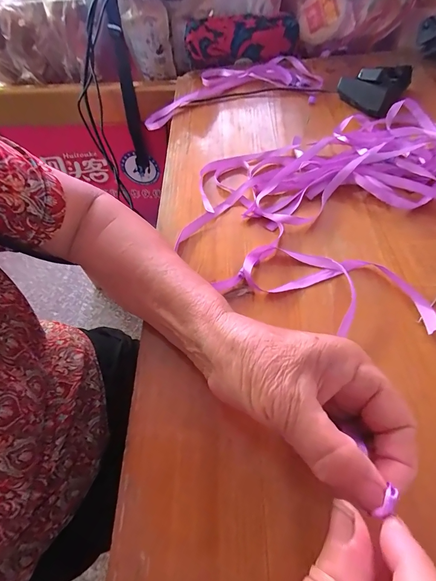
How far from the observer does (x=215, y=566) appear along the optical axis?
0.609 feet

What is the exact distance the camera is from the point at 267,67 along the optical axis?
1.576 feet

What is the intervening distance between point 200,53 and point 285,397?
1.860 ft

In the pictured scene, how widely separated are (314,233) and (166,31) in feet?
1.597

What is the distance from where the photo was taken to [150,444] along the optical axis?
0.229 m

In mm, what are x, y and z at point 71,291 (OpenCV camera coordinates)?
(-563, 4, 1204)

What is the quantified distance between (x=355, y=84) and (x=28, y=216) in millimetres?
433

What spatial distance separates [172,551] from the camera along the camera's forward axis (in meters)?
0.191

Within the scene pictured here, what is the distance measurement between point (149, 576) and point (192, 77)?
2.028ft

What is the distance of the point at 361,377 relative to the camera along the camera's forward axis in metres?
0.158

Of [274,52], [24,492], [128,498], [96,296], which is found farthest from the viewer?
[96,296]

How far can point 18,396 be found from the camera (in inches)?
10.51

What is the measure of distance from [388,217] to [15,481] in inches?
16.94

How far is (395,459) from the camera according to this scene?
0.148 m

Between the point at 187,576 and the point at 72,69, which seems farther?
the point at 72,69

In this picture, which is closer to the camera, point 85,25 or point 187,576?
point 187,576

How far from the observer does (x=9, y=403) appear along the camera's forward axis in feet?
0.825

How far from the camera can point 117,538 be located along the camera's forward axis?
200 millimetres

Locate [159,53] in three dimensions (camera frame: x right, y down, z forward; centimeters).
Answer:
(-10.6, -42.9, 56.7)

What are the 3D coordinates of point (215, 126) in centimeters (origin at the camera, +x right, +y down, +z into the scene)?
(-0.3, -22.8, 43.6)

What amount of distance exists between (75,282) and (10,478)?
104.9cm

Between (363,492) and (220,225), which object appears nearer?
(363,492)

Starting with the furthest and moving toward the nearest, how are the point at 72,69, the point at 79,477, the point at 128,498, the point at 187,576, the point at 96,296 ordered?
the point at 96,296 → the point at 72,69 → the point at 79,477 → the point at 128,498 → the point at 187,576
